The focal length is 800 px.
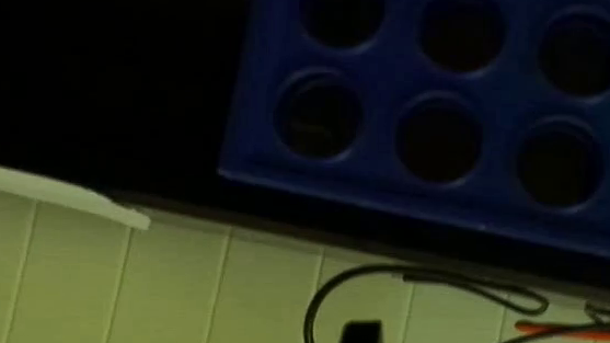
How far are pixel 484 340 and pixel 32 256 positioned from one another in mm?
401

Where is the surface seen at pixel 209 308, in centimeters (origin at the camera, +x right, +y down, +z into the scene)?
(-8.2, 12.0, 72.1)

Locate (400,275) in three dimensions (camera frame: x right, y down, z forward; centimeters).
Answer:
(8.1, 8.8, 67.7)

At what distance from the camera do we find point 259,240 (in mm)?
709

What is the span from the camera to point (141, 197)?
443 mm

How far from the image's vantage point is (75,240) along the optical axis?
0.746 meters

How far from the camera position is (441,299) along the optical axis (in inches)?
26.91

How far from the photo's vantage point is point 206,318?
0.720 m

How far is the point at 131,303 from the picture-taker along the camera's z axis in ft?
2.402

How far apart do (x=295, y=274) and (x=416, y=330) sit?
11.7 cm

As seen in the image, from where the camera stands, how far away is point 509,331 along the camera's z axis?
0.668 metres

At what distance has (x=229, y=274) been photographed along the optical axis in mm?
721

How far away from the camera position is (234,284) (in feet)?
2.359

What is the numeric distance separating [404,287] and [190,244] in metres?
0.192

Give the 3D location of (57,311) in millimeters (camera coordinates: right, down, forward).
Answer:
(-212, 124, 742)

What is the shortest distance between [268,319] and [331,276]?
6.6 cm
